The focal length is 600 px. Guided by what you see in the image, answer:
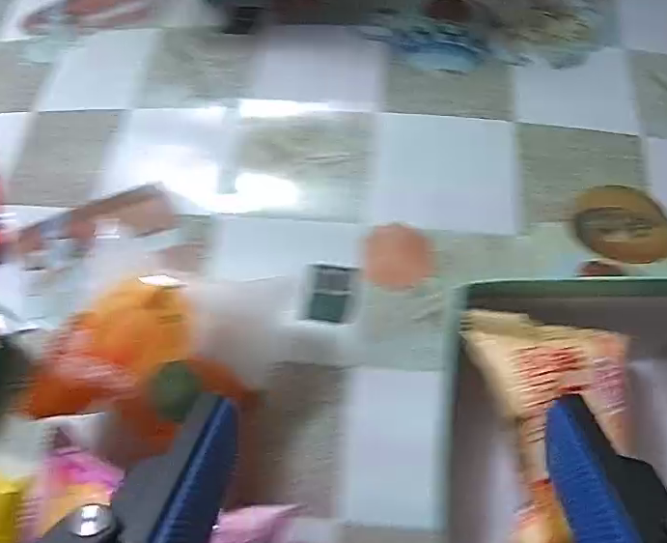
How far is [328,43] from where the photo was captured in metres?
0.30

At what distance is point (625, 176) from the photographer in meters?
0.26

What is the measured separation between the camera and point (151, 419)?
0.19 metres

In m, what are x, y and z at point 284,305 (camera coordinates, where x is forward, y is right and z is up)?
(0.250, -0.021, -0.014)

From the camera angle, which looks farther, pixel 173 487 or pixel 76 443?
pixel 76 443

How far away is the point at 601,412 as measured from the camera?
0.18 metres

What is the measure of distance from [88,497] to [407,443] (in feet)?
0.40

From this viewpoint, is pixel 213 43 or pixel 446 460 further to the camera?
pixel 213 43

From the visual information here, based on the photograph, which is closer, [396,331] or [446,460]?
[446,460]

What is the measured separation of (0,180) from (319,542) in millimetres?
251

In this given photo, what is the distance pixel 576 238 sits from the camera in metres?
0.25

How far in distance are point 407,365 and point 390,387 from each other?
0.038ft

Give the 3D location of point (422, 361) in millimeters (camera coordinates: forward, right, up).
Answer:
(235, 35, -36)

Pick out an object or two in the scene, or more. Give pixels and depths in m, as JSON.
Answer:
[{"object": "orange-yellow snack packet", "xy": [526, 362], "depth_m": 0.189}, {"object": "orange packet", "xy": [121, 353], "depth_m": 0.197}]

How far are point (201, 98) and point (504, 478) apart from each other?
0.768 ft

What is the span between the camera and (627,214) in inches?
9.84

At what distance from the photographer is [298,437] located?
228mm

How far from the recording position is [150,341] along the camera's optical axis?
0.653 ft
